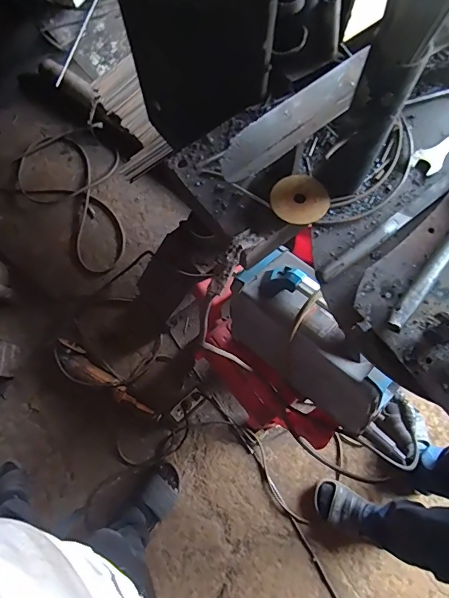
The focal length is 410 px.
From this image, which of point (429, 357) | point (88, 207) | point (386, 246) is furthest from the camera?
point (88, 207)

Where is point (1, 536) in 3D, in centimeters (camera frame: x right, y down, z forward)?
(-18.0, 19.2, 33.4)

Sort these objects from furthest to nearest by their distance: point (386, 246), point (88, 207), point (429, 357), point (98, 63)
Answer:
1. point (88, 207)
2. point (98, 63)
3. point (386, 246)
4. point (429, 357)

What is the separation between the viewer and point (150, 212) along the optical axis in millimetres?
1411

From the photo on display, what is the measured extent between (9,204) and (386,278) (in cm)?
137.2

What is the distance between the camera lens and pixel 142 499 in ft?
3.757

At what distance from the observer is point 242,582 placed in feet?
3.765

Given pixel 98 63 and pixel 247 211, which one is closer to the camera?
pixel 247 211

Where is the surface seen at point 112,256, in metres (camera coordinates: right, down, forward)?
(-0.376, -0.143, 1.389)

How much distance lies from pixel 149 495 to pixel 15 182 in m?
1.151

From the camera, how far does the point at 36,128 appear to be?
1.492m

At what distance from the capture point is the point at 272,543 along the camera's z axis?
1.167 metres

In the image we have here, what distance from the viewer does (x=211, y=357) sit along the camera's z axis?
1.274 m

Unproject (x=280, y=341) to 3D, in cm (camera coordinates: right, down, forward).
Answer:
(12.6, 9.6, 92.6)

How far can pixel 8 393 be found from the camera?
1276 millimetres

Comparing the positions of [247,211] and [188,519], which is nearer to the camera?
[247,211]

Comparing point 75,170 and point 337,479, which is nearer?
point 337,479

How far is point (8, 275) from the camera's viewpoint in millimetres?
1331

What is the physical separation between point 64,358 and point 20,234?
474mm

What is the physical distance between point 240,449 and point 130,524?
0.360m

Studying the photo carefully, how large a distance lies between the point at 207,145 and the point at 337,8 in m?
0.241

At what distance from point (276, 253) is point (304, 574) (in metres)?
0.901

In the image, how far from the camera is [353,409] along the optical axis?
2.733ft
